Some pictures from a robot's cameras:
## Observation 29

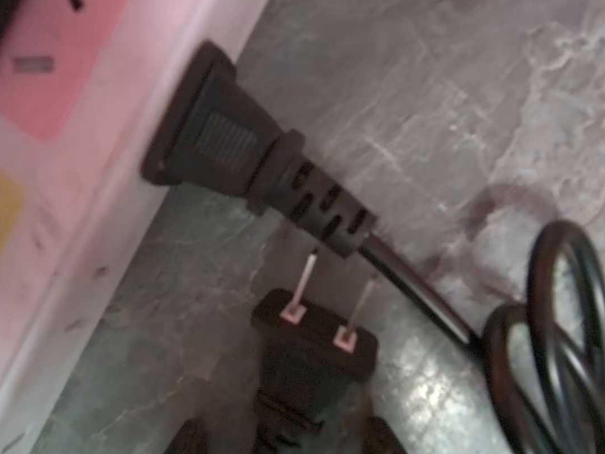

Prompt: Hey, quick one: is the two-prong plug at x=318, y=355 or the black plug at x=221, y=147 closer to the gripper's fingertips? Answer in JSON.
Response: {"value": "two-prong plug"}

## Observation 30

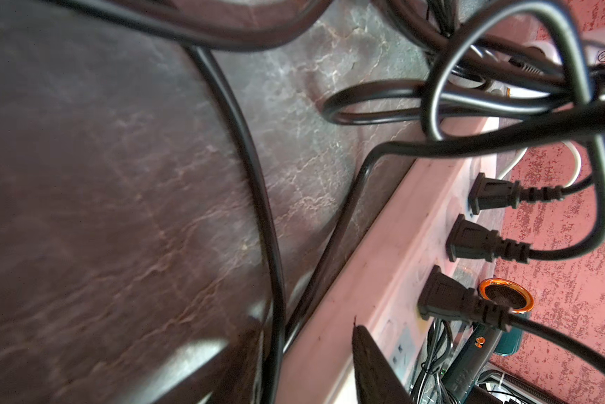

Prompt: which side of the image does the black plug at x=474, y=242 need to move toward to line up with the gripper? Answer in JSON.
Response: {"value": "left"}

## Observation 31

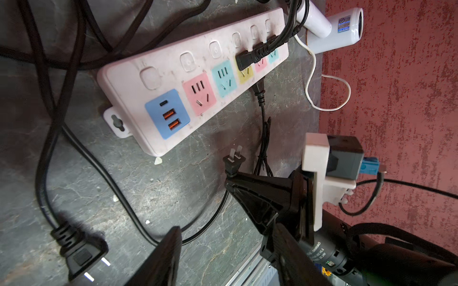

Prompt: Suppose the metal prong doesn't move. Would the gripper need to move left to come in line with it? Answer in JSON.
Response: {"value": false}

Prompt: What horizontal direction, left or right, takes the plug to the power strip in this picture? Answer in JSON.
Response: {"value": "right"}

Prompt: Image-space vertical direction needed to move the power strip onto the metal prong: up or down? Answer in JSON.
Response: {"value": "down"}

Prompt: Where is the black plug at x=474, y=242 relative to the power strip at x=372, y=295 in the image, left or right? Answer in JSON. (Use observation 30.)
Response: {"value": "right"}

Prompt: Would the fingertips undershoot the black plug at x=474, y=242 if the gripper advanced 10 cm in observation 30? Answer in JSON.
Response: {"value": false}

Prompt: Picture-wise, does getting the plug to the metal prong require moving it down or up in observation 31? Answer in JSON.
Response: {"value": "up"}

